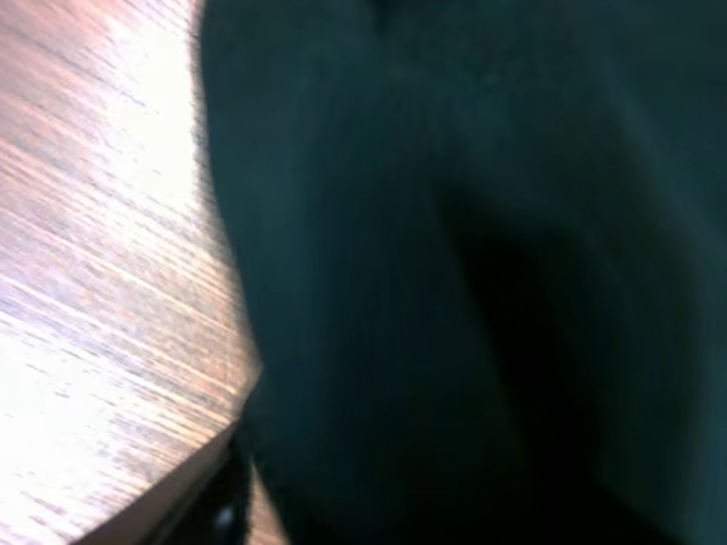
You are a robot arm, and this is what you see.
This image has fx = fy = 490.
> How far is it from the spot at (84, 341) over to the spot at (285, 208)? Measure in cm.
7.0 cm
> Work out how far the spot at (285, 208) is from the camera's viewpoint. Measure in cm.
14.6 cm
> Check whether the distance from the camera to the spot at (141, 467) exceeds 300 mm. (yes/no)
no
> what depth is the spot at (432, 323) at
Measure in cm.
14.9 cm
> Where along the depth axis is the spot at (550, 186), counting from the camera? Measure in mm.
152 mm
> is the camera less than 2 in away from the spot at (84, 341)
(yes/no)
no
